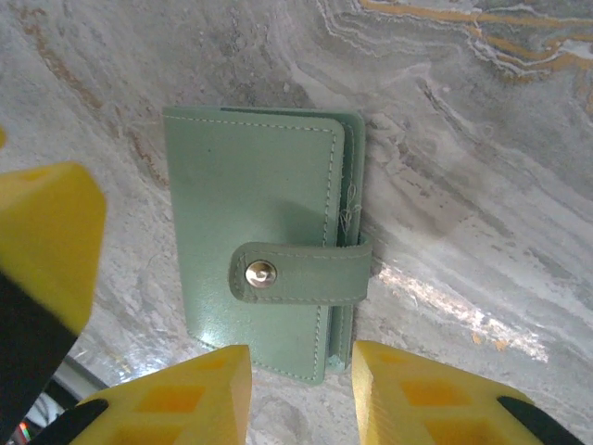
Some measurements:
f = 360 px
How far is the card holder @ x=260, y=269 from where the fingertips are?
My estimate: 0.033 m.
